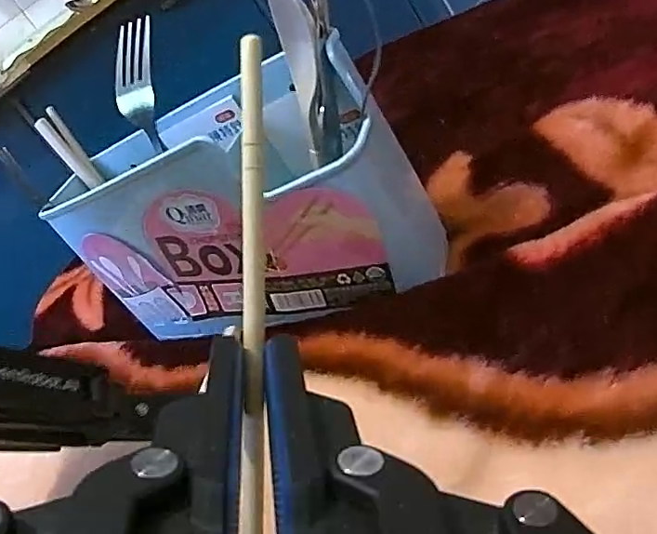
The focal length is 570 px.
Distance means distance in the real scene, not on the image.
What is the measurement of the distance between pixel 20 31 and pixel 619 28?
4.253 feet

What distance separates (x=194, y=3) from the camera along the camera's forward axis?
0.893 meters

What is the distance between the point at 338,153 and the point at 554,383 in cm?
14.1

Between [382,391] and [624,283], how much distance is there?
0.323ft

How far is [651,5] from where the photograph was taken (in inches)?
11.74

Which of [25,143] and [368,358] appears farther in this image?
[25,143]

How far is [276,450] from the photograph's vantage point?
0.089 meters

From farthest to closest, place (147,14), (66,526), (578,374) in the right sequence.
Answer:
(147,14) → (578,374) → (66,526)

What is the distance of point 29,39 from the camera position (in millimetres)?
1076

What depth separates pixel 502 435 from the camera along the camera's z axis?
17.3cm

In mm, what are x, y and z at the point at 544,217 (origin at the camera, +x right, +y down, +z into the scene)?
(103, -21, 257)

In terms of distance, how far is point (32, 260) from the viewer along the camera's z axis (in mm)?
791

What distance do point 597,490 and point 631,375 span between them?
3.9 centimetres

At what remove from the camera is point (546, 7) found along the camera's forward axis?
0.379 m

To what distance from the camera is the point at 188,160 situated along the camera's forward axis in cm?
22.8

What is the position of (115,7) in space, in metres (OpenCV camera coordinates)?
(-0.331, -0.409, 0.790)

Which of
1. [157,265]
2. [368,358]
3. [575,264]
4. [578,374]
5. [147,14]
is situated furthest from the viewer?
[147,14]

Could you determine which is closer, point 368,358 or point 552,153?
point 368,358

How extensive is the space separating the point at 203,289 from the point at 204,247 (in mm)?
31

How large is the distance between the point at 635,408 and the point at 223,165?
17.7 cm

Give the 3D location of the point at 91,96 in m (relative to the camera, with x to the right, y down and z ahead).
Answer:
(-0.366, -0.263, 0.803)

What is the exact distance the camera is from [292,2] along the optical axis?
21.8 cm

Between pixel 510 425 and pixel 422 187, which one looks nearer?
pixel 510 425
